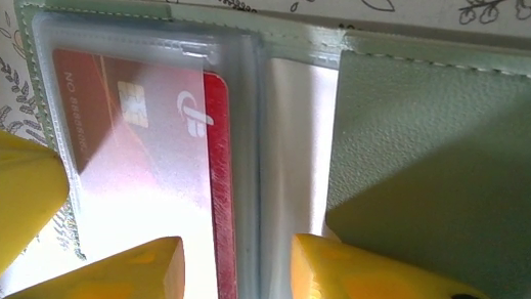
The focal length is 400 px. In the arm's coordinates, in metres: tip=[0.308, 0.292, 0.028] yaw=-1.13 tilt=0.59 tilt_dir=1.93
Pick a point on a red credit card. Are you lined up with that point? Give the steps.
Red credit card: pixel (221, 164)
Where the gripper would land: (269, 219)
Gap right in the picture ≈ -0.012 m
Gap up in the picture ≈ 0.015 m
Picture right, in the arm's axes = (cos(yaw), sin(yaw)) = (cos(-1.13), sin(-1.13)) = (0.427, -0.904)
Picture up, in the arm's axes = (-sin(yaw), cos(yaw)) = (0.904, 0.427)
Move = gap right × picture right + gap up × picture up = -0.012 × (0.427, -0.904) + 0.015 × (0.904, 0.427) = (0.008, 0.017) m
New position = tip + move = (0.308, 0.292) + (0.008, 0.017) = (0.316, 0.309) m
Distance to move = √(0.008² + 0.017²) = 0.019 m
Lined up (within 0.02 m)? 0.019 < 0.02, so yes
